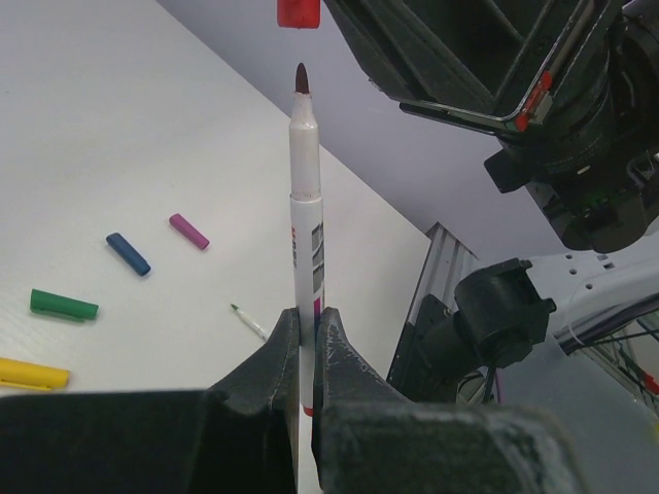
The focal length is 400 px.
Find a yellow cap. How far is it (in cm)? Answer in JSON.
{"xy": [20, 373], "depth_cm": 23.6}
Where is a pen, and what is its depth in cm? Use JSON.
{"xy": [306, 164], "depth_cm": 11.2}
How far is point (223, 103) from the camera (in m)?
0.56
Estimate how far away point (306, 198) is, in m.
0.12
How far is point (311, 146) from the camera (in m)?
0.11
